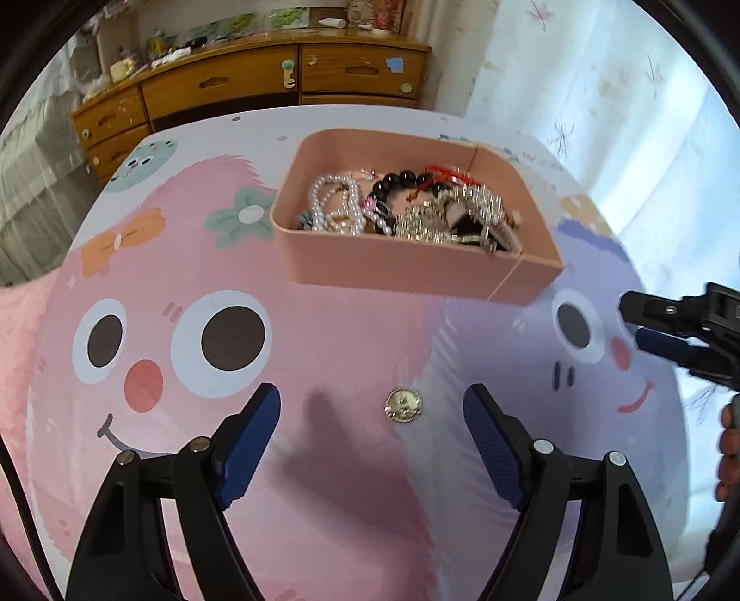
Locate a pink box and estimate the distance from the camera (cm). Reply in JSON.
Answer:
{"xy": [407, 273], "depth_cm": 16.3}

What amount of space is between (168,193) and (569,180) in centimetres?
51.7

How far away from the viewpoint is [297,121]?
28.8cm

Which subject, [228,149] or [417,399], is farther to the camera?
[228,149]

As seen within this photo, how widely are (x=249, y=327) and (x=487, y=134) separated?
0.404 m

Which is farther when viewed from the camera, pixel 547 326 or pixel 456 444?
pixel 547 326

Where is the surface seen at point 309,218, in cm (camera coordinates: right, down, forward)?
(-4.0, -6.4, 18.3)

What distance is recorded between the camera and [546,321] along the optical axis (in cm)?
18.3

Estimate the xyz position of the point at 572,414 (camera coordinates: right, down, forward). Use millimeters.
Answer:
(141, 70, 150)

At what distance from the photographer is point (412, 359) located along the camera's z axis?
160 millimetres

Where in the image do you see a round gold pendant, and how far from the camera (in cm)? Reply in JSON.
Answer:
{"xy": [403, 405], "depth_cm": 14.6}

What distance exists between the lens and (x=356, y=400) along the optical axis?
14.6cm

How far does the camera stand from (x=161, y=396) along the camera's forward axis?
13.1 cm

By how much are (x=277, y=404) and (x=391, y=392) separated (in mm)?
64

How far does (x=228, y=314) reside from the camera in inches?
6.34

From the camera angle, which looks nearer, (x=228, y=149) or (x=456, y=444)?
(x=456, y=444)

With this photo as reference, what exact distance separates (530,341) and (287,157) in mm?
270

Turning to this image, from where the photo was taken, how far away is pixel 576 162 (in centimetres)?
30.8

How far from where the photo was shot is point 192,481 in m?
0.053
